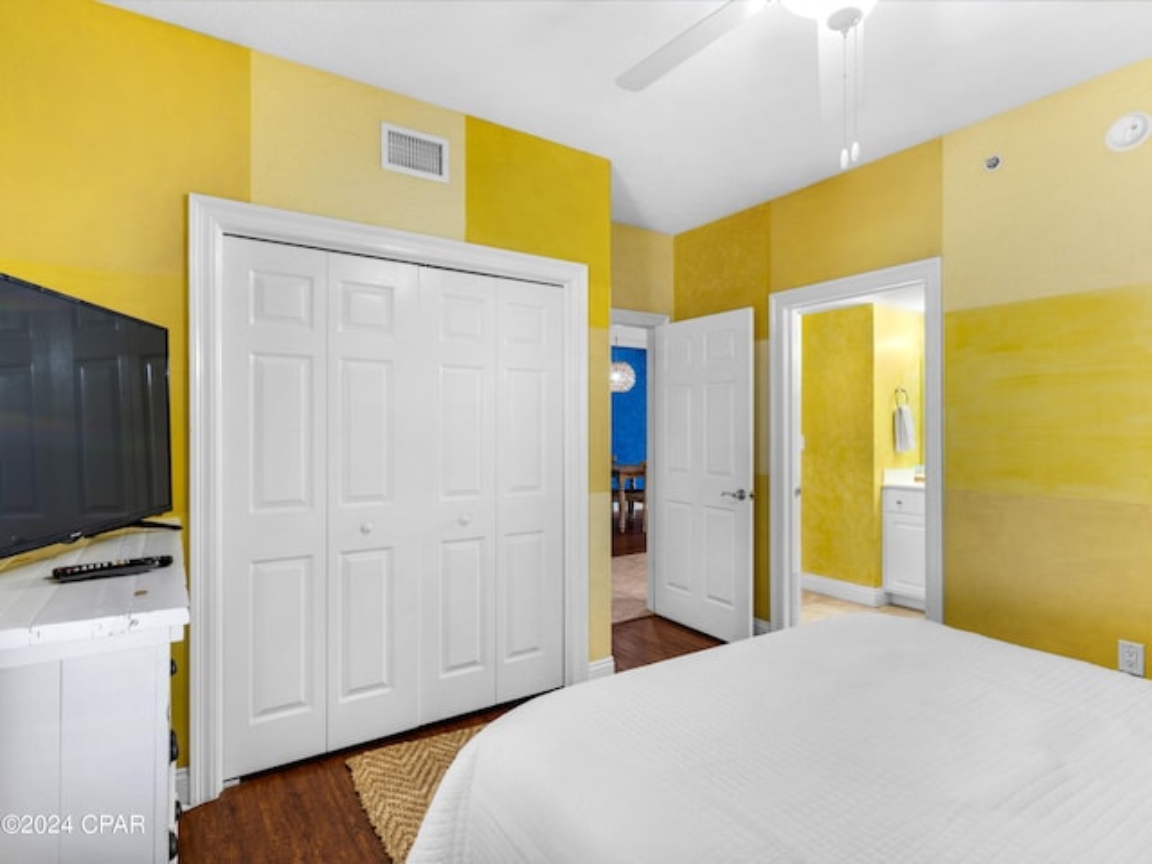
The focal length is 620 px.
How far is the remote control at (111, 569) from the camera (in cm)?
133.2
